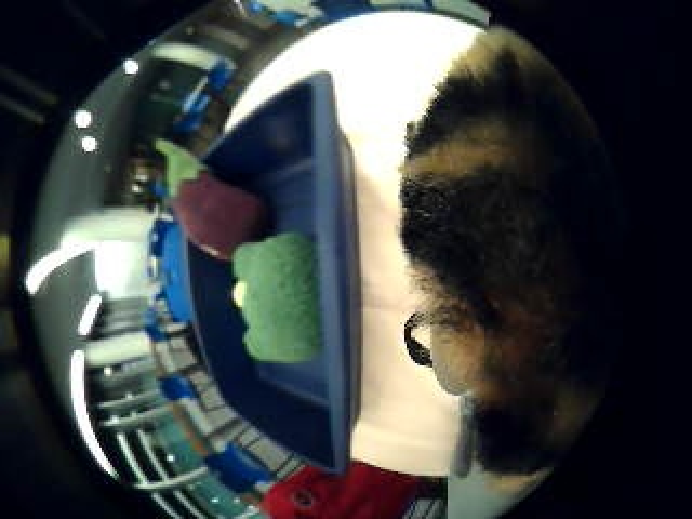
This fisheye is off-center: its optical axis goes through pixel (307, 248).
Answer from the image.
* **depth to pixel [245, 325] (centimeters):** 26.2
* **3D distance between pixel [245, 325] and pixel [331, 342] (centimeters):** 20.7
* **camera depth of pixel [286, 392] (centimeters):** 23.0
